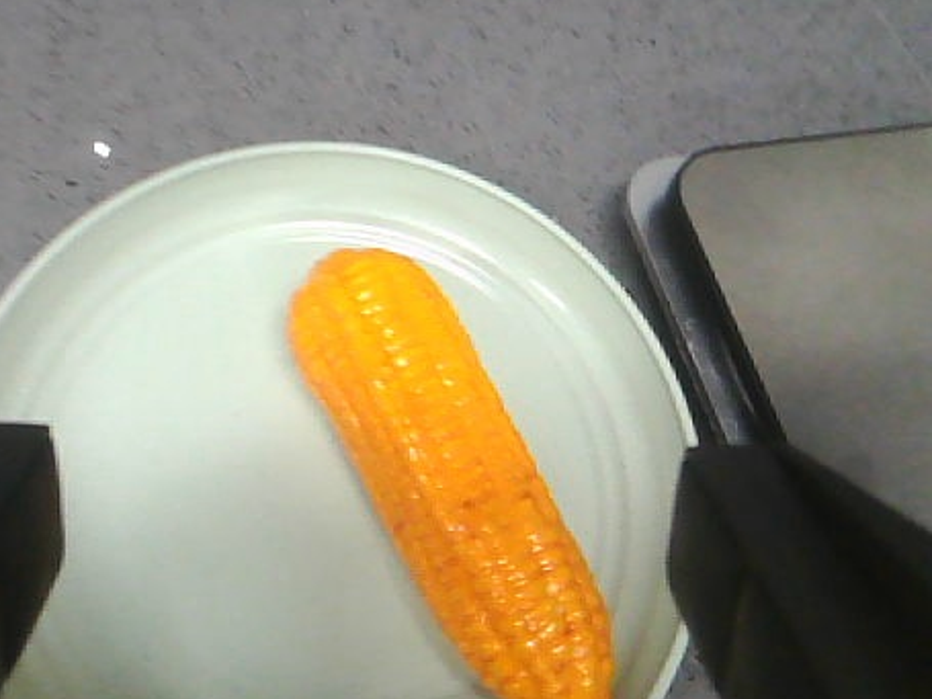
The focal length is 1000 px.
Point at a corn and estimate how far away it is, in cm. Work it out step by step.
Location: (449, 480)
Edge pixels: (388, 534), (532, 456)
Span in pixels = √((532 - 388)² + (534 - 456)²) = 164 px
Physical span ≈ 4.2 cm
Distance from the camera = focal length · physical span / span in pixels = 1000 · 4.2 / 164 = 25.6 cm
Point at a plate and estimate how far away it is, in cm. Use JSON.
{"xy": [152, 523], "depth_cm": 26.6}
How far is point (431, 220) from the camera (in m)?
0.31
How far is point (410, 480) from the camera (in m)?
0.25
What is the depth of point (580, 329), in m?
0.31
